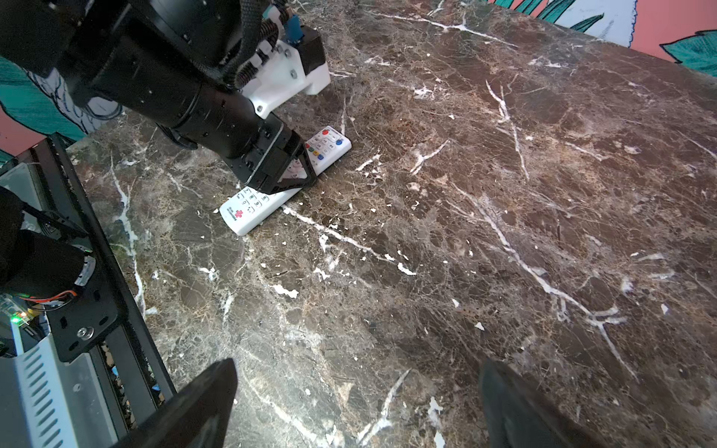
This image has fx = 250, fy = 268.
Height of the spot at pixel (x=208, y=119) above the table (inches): 5.4
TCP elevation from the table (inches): 6.4
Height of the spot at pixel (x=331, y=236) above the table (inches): 0.0
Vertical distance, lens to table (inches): 10.6
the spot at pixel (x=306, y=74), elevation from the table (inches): 4.6
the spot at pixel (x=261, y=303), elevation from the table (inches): 0.0
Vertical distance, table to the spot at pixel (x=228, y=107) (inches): 5.2
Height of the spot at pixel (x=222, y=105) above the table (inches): 5.4
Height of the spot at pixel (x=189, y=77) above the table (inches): 6.5
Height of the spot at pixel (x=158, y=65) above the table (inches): 7.1
